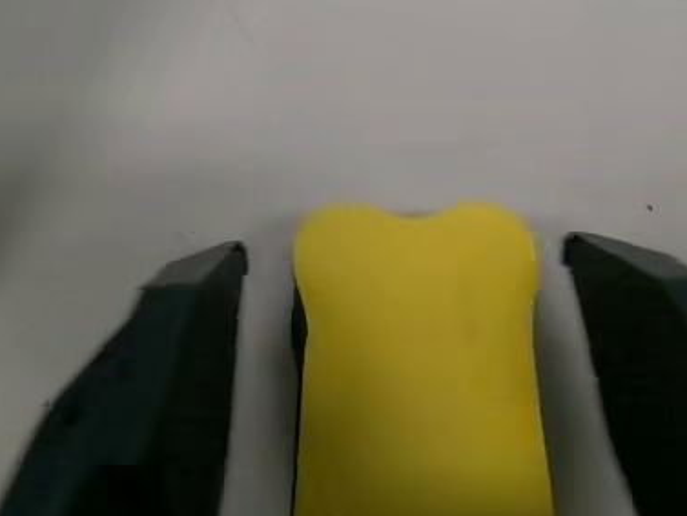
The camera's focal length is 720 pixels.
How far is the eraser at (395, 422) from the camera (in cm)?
8.9
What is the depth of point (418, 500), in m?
0.083
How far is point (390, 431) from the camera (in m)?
0.086
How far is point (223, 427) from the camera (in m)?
0.088
